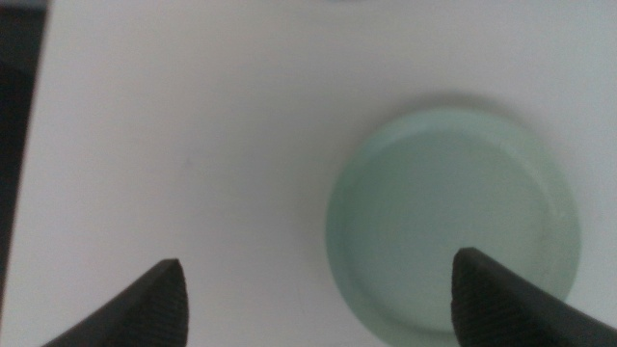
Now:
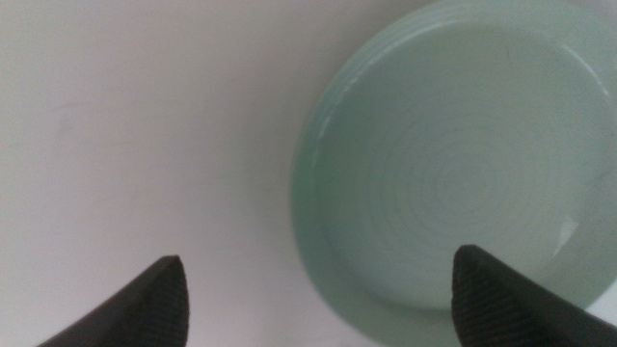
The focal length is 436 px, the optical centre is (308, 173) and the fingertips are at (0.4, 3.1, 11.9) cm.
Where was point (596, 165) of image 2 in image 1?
[538, 229]
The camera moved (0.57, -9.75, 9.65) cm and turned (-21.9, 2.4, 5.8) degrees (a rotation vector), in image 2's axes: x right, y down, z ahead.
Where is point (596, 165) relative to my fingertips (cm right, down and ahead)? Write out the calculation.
Match in image 1: (538, 229)
Lens distortion: small
Corrected for the turn = (538, 229) rotated by (21.9, -2.4, -5.8) degrees = (518, 37)
Parallax in y = 37 - 165 = -128 px
Pixels from centre = 37 - 173 = -136 px
Depth = (focal length * move down - pixels from centre * move ahead) / parallax = (436 * (-9.75) - (-136) * 9.65) / (-128) = (-4251 - (-1312.4)) / (-128) = -2938.6 / (-128) = 23.0 cm
Right of the camera = (x - centre x) * depth / focal length = (596 - 308) * 23.0 / 436 = 15.2 cm
Down from the camera = (y - centre y) * depth / focal length = (165 - 173) * 23.0 / 436 = -0.4 cm
From the fingertips = (right, down, depth) - fingertips = (15.2, -0.4, 23.0) - (0.4, 3.1, 11.9) = (14.8, -3.5, 11.1) cm
Would the fingertips close on that exact spot? no
